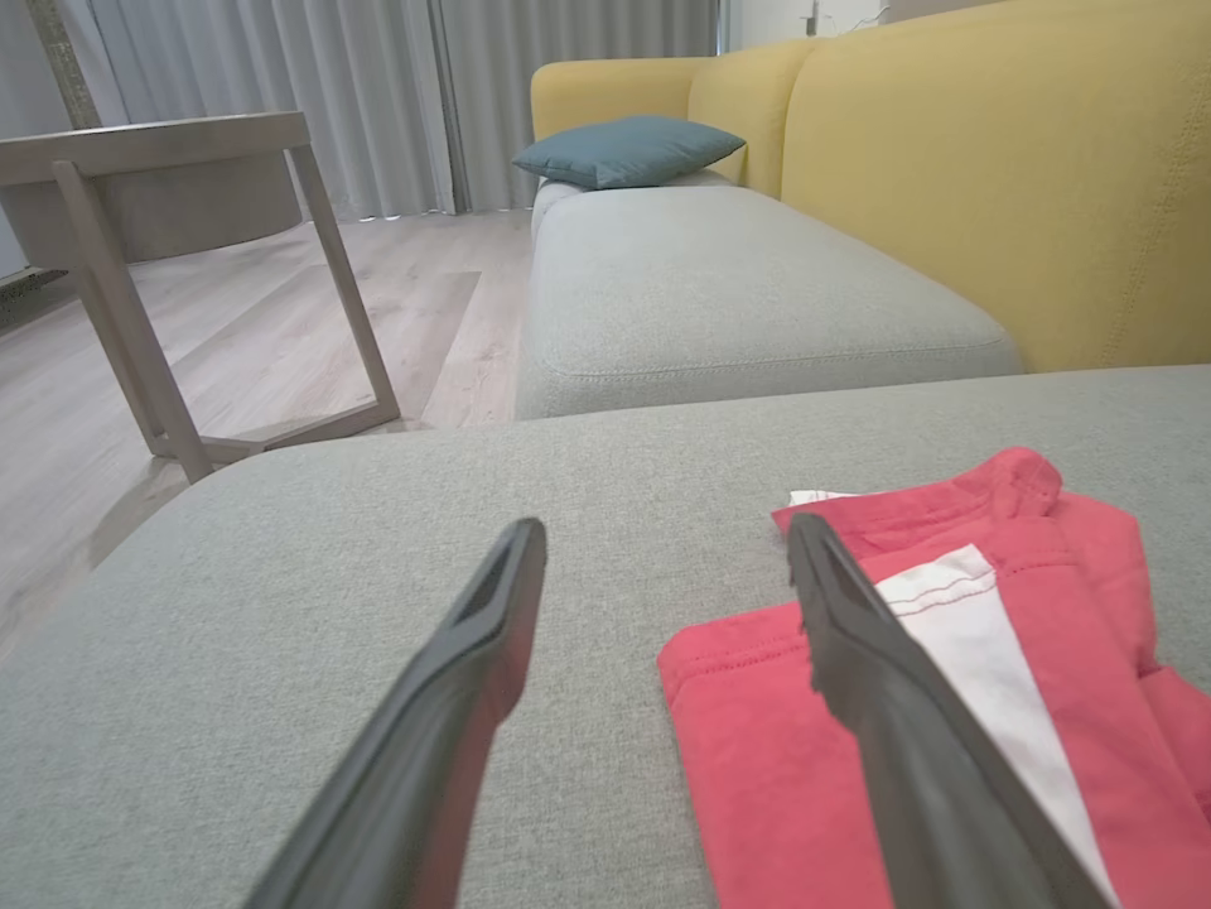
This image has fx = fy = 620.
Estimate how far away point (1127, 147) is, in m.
0.57
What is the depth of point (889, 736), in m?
0.07
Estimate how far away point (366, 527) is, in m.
0.34
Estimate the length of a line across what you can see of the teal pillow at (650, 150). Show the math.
Physical size: about 63.7 cm
Endpoints: (515, 158), (740, 146)
Size in the image = sqrt((740 - 515)^2 + (158 - 146)^2) = 225 px
